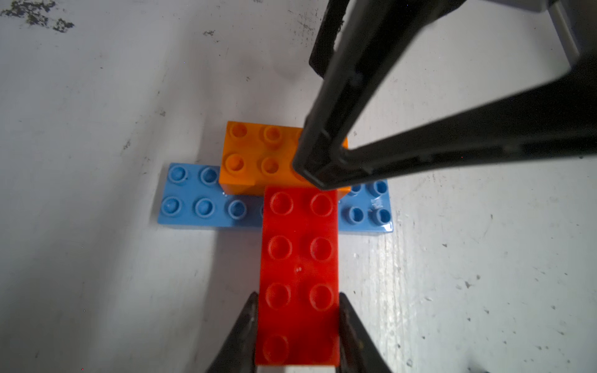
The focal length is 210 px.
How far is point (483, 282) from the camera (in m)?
0.138
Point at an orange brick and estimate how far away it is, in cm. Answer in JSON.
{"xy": [260, 146], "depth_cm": 9.9}
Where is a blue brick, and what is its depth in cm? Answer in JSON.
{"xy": [196, 202], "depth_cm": 10.6}
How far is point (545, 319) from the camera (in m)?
0.136
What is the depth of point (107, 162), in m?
0.129
